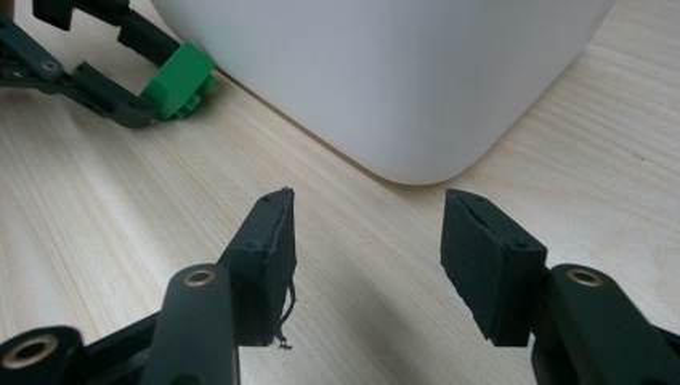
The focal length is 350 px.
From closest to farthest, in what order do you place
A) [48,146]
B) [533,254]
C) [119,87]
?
[533,254], [119,87], [48,146]

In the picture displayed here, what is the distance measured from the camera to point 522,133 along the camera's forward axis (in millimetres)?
172

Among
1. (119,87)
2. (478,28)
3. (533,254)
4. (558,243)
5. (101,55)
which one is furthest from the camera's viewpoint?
(101,55)

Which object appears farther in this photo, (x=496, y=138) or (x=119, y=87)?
(x=119, y=87)

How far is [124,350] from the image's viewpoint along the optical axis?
0.062 metres

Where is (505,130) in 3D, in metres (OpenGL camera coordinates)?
(0.075, 0.027, -0.156)

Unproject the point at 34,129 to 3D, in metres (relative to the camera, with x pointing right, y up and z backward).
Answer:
(-0.193, 0.040, -0.219)

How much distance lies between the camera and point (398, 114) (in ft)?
0.367

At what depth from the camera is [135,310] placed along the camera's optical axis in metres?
0.146

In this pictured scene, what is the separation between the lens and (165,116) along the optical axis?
0.667 feet

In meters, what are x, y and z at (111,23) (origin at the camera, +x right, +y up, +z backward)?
(-0.136, 0.101, -0.206)

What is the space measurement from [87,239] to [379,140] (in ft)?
0.490

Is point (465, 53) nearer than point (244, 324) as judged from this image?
No

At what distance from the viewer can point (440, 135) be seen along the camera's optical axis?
4.68 inches

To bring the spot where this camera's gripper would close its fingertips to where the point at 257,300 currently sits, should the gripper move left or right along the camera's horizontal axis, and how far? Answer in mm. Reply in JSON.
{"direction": "left", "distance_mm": 26}

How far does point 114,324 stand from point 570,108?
236 millimetres

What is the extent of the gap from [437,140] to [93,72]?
17.5 centimetres

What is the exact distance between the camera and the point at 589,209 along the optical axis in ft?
0.481

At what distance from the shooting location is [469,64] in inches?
3.84

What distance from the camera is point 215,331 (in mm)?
54

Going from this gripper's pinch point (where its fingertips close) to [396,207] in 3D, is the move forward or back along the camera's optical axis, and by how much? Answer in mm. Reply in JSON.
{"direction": "forward", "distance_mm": 46}

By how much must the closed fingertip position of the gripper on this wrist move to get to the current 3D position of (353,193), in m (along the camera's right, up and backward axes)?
(-0.002, 0.006, -0.053)

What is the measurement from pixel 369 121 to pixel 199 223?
0.097m

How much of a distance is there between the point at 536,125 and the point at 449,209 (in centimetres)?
11.1

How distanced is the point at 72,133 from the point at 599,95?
302 millimetres

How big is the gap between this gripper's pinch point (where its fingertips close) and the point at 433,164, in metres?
0.040
